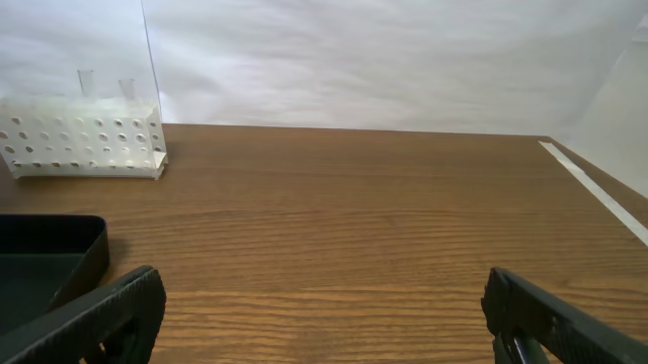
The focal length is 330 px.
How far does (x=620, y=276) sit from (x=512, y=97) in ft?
1.303

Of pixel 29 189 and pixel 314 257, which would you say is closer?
pixel 314 257

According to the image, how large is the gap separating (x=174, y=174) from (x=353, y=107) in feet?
1.104

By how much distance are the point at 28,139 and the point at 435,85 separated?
61.9 centimetres

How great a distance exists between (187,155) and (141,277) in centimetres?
44.7

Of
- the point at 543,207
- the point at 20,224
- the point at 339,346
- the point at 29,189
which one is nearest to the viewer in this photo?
the point at 339,346

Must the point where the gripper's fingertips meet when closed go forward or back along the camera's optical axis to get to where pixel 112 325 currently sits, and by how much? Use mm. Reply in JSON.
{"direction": "back", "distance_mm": 22}

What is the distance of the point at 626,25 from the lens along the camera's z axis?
1.924 ft

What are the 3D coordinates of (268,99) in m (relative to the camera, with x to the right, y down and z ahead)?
(-0.100, -0.155, 0.595)

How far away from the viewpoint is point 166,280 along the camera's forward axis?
0.303 m

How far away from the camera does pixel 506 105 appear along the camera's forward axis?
2.137 feet

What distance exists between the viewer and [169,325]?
26.5 cm

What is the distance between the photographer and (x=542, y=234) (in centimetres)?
40.8

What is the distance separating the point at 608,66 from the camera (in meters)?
0.625

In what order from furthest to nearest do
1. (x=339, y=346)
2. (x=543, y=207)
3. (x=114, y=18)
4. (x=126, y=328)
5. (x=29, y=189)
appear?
(x=114, y=18)
(x=543, y=207)
(x=29, y=189)
(x=339, y=346)
(x=126, y=328)

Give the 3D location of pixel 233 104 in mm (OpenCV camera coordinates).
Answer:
(-163, -145, 593)

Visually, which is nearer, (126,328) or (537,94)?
(126,328)

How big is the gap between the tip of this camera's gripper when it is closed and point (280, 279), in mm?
229

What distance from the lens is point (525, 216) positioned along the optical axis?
17.23 inches

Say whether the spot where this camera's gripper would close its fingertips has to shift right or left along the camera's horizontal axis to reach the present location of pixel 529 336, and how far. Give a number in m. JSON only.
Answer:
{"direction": "right", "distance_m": 0.047}

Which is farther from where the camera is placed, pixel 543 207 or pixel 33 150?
pixel 543 207

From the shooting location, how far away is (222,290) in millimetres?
299

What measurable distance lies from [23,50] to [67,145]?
0.239 metres

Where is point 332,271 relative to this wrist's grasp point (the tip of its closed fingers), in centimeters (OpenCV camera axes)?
(0.8, 5.7, 23.1)

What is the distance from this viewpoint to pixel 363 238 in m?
0.376

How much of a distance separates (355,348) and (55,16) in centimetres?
61.7

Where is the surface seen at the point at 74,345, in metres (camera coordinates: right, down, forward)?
(-0.050, 0.032, 0.066)
